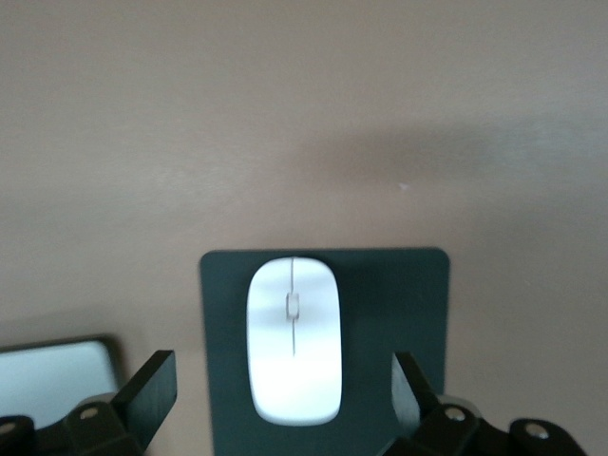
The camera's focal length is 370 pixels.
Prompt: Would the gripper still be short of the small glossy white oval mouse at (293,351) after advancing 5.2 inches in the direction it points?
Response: no

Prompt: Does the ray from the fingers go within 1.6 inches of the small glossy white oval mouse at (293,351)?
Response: yes

